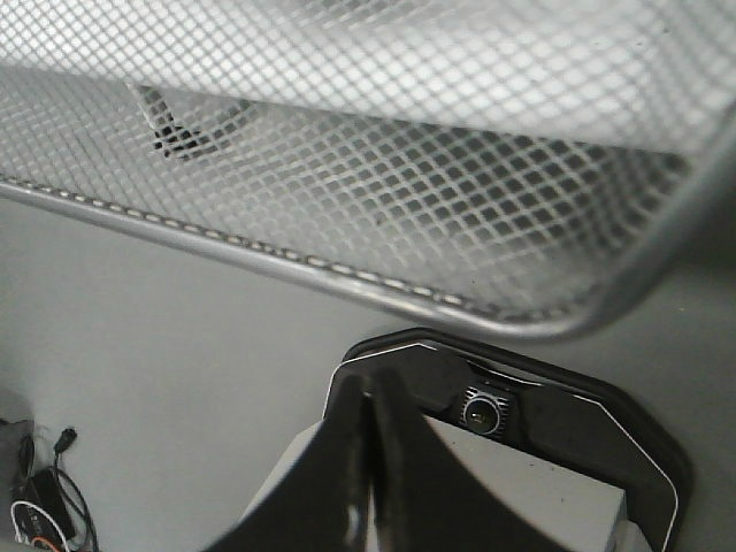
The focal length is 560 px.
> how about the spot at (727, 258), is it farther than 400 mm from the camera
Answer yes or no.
Yes.
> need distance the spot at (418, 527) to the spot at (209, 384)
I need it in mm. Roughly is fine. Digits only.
1232
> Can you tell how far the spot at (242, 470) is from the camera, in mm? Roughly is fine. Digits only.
1197
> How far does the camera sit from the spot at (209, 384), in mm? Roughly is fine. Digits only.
1225
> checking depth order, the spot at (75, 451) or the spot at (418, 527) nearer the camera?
spot at (418, 527)
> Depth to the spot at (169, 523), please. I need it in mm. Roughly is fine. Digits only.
1292
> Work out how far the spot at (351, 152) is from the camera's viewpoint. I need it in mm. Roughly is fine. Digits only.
167
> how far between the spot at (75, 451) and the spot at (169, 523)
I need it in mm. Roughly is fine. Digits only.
326
